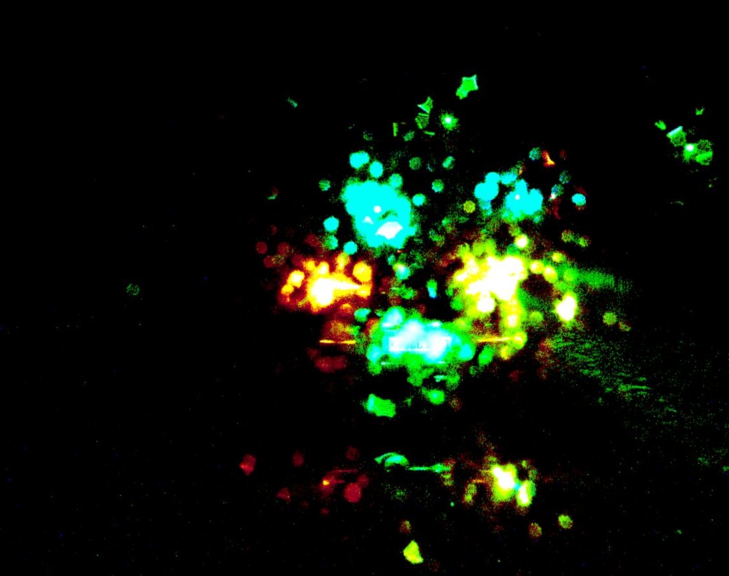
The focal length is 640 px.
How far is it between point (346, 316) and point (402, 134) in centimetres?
4563

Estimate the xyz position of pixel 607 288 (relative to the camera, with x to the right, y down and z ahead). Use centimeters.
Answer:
(426, 1, 1105)

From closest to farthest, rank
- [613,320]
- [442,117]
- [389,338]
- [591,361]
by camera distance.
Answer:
[389,338] < [591,361] < [613,320] < [442,117]

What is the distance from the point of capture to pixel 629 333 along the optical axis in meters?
7.78

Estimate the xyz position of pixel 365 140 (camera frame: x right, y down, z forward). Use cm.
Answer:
(15, -1142, 4973)

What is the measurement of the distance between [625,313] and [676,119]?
11028 millimetres

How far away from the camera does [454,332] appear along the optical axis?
4.94 meters

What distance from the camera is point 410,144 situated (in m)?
48.8

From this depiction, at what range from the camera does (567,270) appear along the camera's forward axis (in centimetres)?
1392

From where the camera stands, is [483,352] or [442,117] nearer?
[483,352]

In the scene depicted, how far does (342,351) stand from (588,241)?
29.5 feet

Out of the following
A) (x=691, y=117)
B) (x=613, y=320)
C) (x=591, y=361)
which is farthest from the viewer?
(x=691, y=117)

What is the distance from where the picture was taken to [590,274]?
12.0 m

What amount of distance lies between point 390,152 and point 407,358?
45621 mm

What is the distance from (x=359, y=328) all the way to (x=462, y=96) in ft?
155

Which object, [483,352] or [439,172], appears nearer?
[483,352]

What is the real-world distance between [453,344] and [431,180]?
147 ft

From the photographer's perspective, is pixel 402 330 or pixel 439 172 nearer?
pixel 402 330

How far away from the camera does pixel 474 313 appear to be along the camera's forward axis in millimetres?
4945

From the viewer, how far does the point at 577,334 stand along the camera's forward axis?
783cm

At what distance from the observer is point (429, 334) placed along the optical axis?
4.94 meters

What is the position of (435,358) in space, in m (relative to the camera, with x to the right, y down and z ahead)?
(0.55, 0.53, 4.94)

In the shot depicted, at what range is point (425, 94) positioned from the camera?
166 feet
